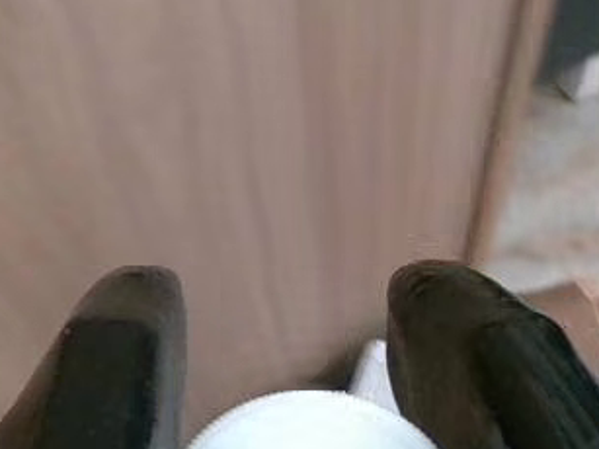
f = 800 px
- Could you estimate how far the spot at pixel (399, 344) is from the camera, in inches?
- Maybe 3.9 in.
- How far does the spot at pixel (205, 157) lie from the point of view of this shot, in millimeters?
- I'd estimate 337 mm.
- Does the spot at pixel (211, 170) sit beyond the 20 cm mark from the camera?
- yes
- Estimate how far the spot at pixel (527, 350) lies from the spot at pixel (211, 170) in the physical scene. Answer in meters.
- That's roughly 0.283 m.
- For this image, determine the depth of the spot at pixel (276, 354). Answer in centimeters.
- 52.1 cm.
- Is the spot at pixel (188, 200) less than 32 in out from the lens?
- yes
